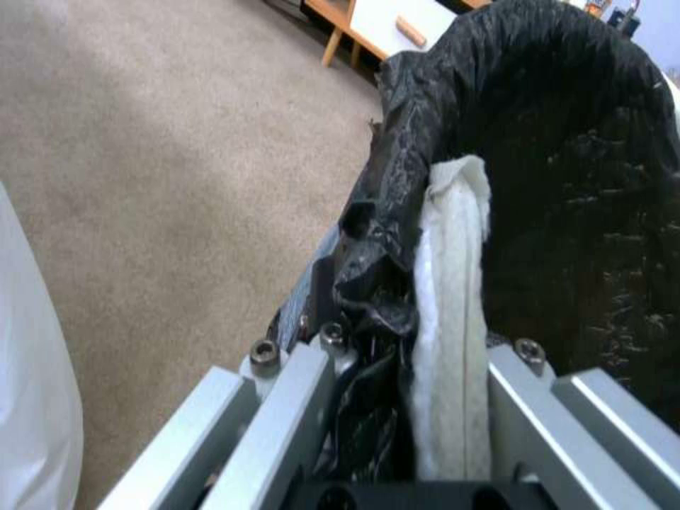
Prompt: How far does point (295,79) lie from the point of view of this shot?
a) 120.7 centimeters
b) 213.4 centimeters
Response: a

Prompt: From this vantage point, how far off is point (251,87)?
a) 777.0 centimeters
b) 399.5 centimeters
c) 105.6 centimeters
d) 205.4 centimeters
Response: c

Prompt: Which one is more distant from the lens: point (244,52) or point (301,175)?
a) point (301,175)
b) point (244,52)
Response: b

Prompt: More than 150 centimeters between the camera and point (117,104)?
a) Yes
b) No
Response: b

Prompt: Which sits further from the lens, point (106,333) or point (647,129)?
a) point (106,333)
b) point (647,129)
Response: a

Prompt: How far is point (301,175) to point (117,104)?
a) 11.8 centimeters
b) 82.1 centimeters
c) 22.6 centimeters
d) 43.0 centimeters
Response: d

